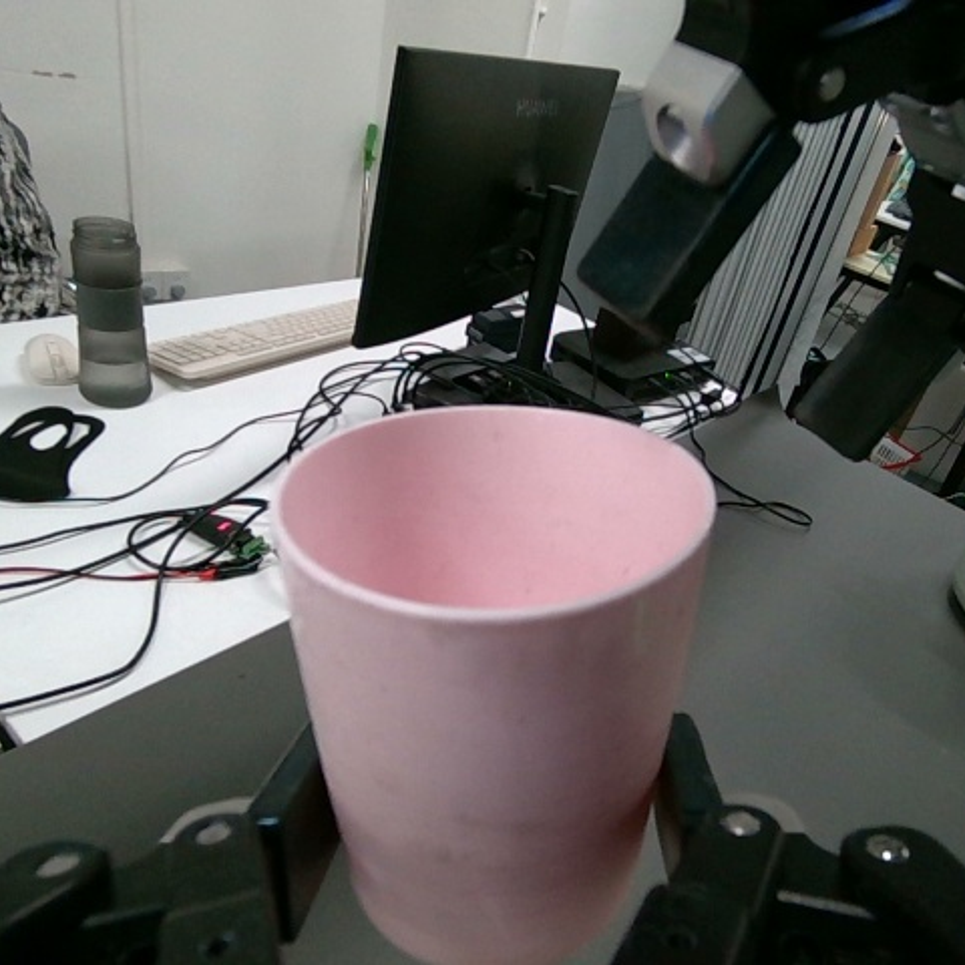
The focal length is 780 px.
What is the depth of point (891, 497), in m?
1.195
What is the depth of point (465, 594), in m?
0.158
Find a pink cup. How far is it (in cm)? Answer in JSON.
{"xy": [493, 563], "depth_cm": 15.7}
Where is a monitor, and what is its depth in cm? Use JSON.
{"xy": [489, 135], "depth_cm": 89.6}
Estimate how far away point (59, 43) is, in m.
1.789
